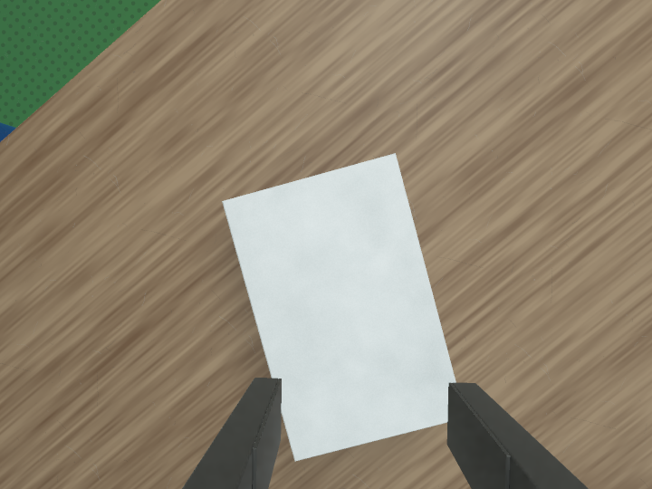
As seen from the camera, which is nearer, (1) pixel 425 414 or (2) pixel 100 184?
(1) pixel 425 414

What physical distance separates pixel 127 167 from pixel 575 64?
327 mm

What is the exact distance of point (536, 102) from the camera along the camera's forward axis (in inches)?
9.93

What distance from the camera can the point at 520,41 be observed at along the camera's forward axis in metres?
0.251

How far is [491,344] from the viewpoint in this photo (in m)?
0.259

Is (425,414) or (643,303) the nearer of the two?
(425,414)

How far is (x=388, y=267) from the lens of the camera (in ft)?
0.702

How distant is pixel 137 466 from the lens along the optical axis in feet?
0.874

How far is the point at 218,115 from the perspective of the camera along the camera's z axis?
0.841 feet

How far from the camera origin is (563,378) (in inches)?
10.18

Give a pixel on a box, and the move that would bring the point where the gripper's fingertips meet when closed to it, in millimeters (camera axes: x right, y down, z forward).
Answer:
(343, 306), offset (0, -11, 112)

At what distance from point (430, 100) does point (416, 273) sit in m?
0.127

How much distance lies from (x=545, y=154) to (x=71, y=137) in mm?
340

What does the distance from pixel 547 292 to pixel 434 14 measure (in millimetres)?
214

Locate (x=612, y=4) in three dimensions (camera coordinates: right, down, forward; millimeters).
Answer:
(200, -167, 249)

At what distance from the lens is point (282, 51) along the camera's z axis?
25.4cm

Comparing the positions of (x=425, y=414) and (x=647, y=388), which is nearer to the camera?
(x=425, y=414)

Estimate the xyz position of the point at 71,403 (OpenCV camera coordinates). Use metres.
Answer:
(-0.190, 0.118, 0.266)
